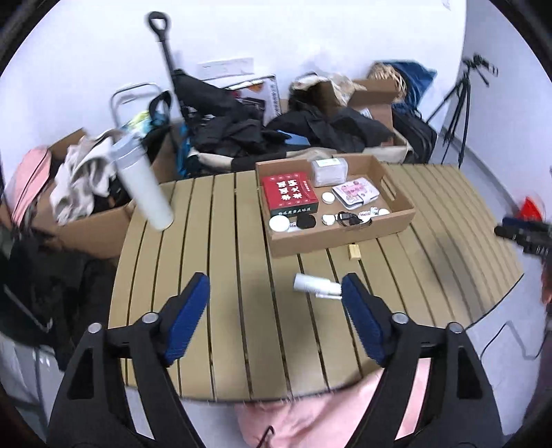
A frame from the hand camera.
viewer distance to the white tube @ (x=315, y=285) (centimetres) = 32.7
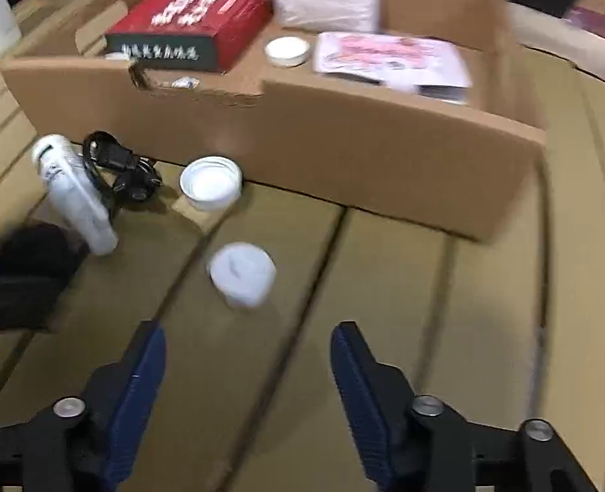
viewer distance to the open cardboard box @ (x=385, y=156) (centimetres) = 16.5
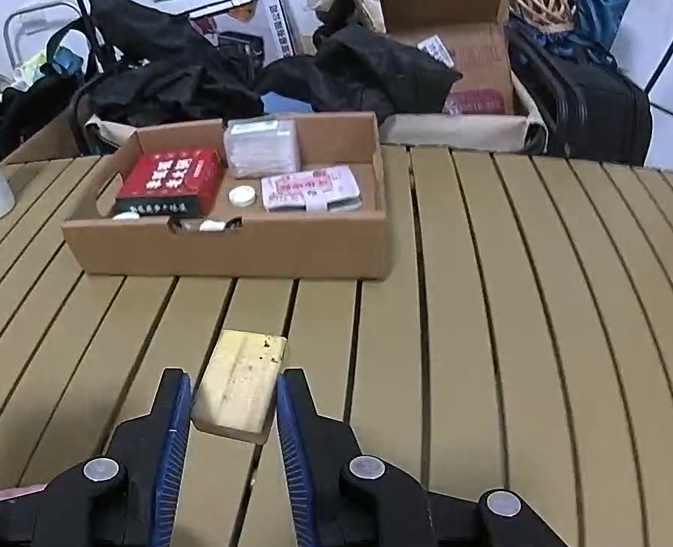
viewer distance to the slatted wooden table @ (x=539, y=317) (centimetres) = 38.0
